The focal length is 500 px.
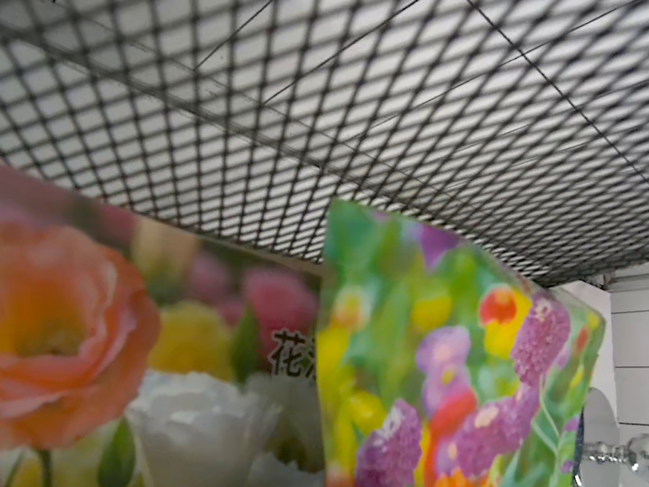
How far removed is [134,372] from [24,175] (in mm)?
30

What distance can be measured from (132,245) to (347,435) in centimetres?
4.6

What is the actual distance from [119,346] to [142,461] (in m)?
0.017

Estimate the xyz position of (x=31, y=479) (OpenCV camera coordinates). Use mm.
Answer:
(-39, 30, 65)

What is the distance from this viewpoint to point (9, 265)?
0.218 feet

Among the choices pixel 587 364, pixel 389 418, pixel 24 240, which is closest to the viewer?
pixel 24 240

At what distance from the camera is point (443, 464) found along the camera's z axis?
98mm

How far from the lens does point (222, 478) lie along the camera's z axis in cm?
8.2

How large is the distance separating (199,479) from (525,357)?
3.09 inches

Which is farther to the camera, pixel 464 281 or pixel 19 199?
pixel 464 281

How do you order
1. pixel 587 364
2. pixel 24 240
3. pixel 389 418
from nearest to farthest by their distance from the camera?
pixel 24 240
pixel 389 418
pixel 587 364

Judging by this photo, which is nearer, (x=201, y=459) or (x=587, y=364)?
(x=201, y=459)

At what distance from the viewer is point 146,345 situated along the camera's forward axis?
0.077m

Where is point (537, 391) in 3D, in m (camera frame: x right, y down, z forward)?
(0.052, 0.034, 0.120)

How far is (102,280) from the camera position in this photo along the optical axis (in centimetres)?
7.3

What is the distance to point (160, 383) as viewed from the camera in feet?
0.255

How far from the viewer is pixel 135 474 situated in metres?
0.074

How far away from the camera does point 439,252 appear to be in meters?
0.098

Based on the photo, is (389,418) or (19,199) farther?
(389,418)

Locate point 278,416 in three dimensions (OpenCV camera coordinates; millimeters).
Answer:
(-9, 31, 93)

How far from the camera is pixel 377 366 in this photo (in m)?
0.089

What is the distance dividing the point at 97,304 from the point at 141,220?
14mm

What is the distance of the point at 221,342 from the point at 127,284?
1.9 centimetres
